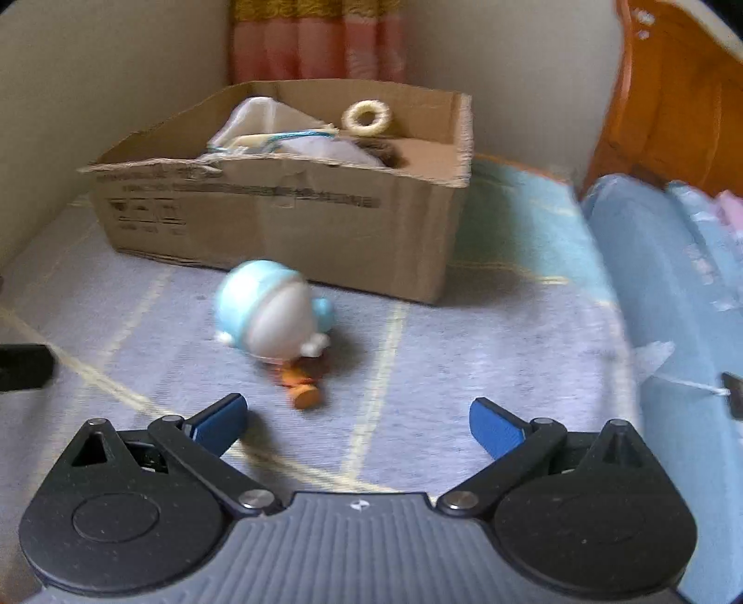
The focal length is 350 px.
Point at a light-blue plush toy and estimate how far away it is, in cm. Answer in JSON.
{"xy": [267, 309], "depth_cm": 13.8}
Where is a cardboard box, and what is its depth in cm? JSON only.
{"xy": [370, 229], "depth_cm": 16.2}
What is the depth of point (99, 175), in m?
0.168
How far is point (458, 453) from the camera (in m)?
0.141
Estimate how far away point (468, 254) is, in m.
0.227
